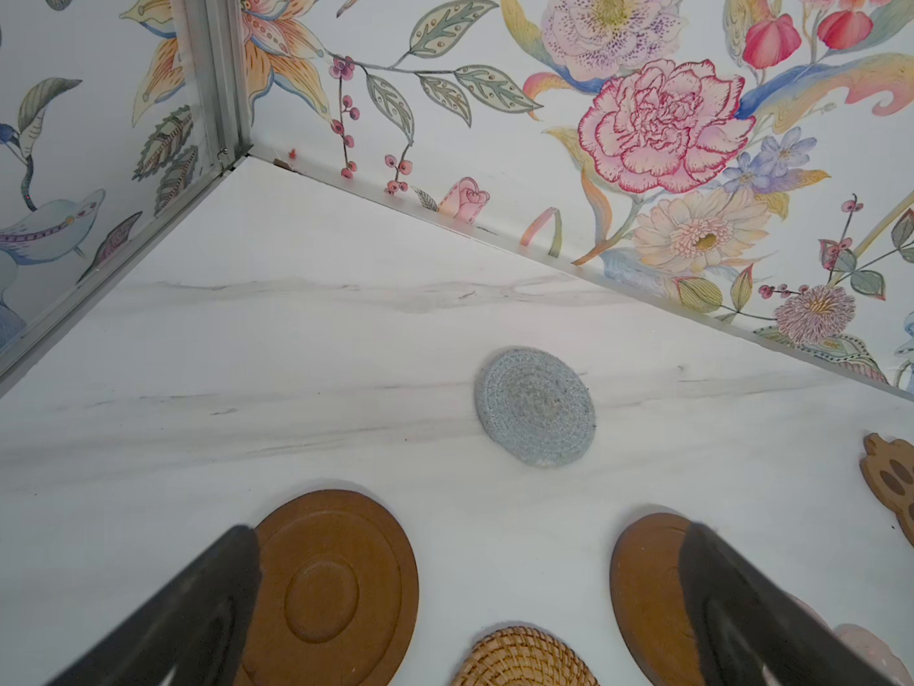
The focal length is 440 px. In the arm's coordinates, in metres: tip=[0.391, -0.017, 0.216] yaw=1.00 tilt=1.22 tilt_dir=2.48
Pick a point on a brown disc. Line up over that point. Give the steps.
Brown disc: pixel (331, 628)
Going straight down, the gripper lands at: (368, 664)
Offset right in the image ≈ -0.023 m
Offset up in the image ≈ 0.015 m
Image right, in the arm's axes = (cos(yaw), sin(yaw)) = (cos(1.00), sin(1.00)) = (0.540, 0.841)
Image up, in the arm's axes = (-sin(yaw), cos(yaw)) = (-0.841, 0.540)
Move = offset right · image right + offset up · image up = -0.023 · (0.540, 0.841) + 0.015 · (-0.841, 0.540) = (-0.025, -0.011) m
Goal = tip + move = (0.391, -0.017) + (-0.025, -0.011) = (0.366, -0.028) m
Distance to move = √((-0.025)² + (-0.011)²) = 0.027 m
Lined up before moving (within 0.02 m)? 0.027 ≥ 0.02, so no
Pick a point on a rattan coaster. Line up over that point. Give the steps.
Rattan coaster: pixel (521, 665)
Going straight down, the gripper lands at: (368, 664)
Offset right in the image ≈ 0.089 m
Offset up in the image ≈ 0.002 m
Image right, in the arm's axes = (cos(yaw), sin(yaw)) = (cos(1.00), sin(1.00)) = (0.540, 0.841)
Image up, in the arm's axes = (-sin(yaw), cos(yaw)) = (-0.841, 0.540)
Move = offset right · image right + offset up · image up = 0.089 · (0.540, 0.841) + 0.002 · (-0.841, 0.540) = (0.046, 0.076) m
Goal = tip + move = (0.391, -0.017) + (0.046, 0.076) = (0.437, 0.059) m
Distance to move = √(0.046² + 0.076²) = 0.089 m
Lined up before moving (within 0.02 m)? 0.089 ≥ 0.02, so no
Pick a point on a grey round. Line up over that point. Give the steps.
Grey round: pixel (534, 402)
Going straight down, the gripper lands at: (368, 664)
Offset right in the image ≈ 0.116 m
Offset up in the image ≈ 0.172 m
Image right, in the arm's axes = (cos(yaw), sin(yaw)) = (cos(1.00), sin(1.00)) = (0.540, 0.841)
Image up, in the arm's axes = (-sin(yaw), cos(yaw)) = (-0.841, 0.540)
Move = offset right · image right + offset up · image up = 0.116 · (0.540, 0.841) + 0.172 · (-0.841, 0.540) = (-0.082, 0.190) m
Goal = tip + move = (0.391, -0.017) + (-0.082, 0.190) = (0.309, 0.173) m
Distance to move = √((-0.082)² + 0.190²) = 0.207 m
Lined up before moving (within 0.02 m)? 0.207 ≥ 0.02, so no
